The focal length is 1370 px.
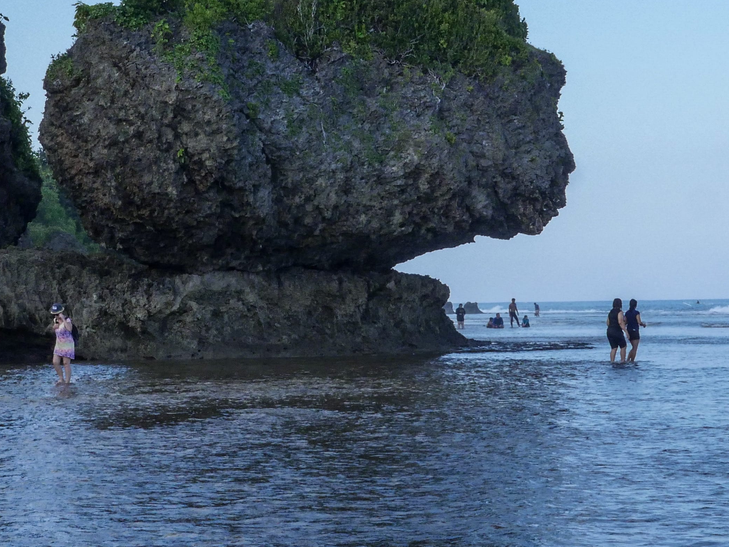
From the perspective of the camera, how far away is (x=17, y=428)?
19.5 meters

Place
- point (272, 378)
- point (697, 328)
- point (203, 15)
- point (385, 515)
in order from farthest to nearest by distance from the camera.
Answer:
point (697, 328) → point (203, 15) → point (272, 378) → point (385, 515)

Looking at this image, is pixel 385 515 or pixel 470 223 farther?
pixel 470 223

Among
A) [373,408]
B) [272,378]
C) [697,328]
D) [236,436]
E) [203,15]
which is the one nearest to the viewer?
[236,436]

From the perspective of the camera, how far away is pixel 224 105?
38.4 meters

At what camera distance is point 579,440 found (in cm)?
1775

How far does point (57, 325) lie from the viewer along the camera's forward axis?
27169 millimetres

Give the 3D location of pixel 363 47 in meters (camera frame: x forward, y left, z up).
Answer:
(42.06, 0.02, 7.00)

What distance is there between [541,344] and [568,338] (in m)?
9.40

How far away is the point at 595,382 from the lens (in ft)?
95.6

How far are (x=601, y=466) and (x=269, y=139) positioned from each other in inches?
1027

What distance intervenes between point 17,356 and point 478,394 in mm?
21391

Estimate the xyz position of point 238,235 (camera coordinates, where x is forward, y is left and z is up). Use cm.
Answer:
(4057, 376, 114)

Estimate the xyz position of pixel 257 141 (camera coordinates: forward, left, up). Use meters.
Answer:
(39.78, 3.13, 3.86)

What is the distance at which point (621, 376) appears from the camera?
31409mm

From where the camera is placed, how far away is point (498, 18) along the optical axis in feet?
145

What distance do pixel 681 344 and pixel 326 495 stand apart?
138 ft

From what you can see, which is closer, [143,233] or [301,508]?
[301,508]

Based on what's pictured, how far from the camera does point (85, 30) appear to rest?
39.4m

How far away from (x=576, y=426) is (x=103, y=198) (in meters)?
22.4

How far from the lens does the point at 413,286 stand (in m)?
44.7

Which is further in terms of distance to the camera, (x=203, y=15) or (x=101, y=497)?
(x=203, y=15)

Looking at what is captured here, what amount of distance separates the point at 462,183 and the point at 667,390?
15.6 metres
